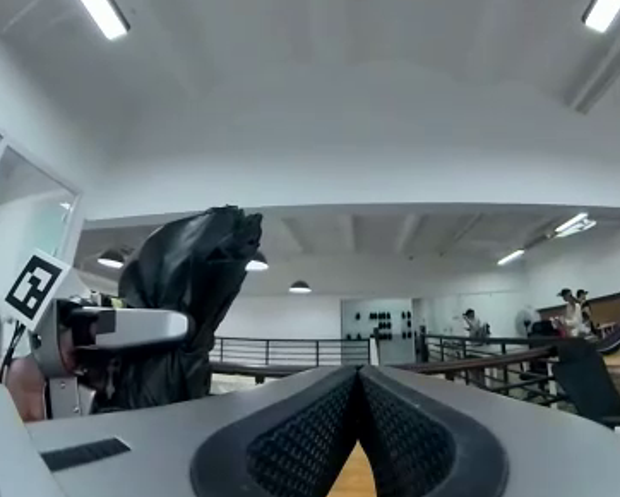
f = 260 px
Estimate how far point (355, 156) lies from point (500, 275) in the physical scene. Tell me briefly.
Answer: Roughly 6.55 m.
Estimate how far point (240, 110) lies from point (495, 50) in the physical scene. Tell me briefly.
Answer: Roughly 2.63 m.
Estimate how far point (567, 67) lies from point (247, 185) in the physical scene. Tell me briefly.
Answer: Roughly 3.51 m.
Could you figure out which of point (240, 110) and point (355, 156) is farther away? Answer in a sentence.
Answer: Point (240, 110) is more distant.
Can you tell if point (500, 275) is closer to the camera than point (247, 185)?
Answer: No.
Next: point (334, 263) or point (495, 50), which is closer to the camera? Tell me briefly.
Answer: Closer: point (495, 50)
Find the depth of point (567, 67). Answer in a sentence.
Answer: I'd say 1.50 m.
